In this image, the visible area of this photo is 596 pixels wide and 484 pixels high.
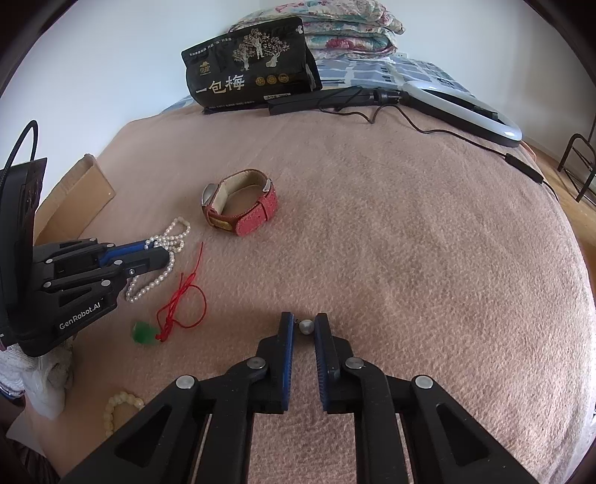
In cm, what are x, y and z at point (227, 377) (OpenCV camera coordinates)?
(-2.4, 3.9, 6.6)

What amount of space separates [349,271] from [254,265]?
61 millimetres

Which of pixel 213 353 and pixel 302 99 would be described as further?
pixel 302 99

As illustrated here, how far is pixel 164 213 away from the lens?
19.8 cm

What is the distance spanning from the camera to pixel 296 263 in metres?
0.147

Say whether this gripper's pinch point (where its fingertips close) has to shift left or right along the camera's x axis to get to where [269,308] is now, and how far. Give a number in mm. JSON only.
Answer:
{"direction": "left", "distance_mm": 19}

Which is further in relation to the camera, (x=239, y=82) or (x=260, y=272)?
(x=239, y=82)

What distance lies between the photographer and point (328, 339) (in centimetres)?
9.2

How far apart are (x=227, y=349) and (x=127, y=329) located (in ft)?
0.298

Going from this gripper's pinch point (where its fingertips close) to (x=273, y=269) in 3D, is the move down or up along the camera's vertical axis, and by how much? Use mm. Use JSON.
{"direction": "up", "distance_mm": 29}

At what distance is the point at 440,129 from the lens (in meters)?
0.239

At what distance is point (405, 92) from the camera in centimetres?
28.0

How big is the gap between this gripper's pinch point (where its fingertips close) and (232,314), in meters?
0.042

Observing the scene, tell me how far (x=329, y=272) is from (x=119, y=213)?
0.264 metres

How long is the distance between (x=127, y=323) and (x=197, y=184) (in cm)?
15.4

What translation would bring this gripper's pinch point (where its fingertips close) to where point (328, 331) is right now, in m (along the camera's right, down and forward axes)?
(0.012, -0.004, -0.030)

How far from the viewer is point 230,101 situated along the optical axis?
32.7 centimetres

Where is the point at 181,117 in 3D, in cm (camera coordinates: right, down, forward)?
(-25.9, -31.0, 38.2)

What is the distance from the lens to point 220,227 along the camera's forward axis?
0.553 feet

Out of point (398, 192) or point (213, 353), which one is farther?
point (398, 192)

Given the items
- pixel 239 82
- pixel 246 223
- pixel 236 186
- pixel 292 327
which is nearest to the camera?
pixel 292 327

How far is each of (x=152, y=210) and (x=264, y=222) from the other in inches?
5.46

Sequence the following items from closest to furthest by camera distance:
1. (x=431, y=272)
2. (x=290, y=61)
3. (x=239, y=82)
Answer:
(x=431, y=272)
(x=290, y=61)
(x=239, y=82)

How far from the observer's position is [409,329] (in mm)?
113

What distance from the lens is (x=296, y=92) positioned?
11.33 inches

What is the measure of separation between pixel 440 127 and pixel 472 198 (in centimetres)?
16.1

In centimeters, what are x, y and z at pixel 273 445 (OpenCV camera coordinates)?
(-1.4, 9.7, 8.9)
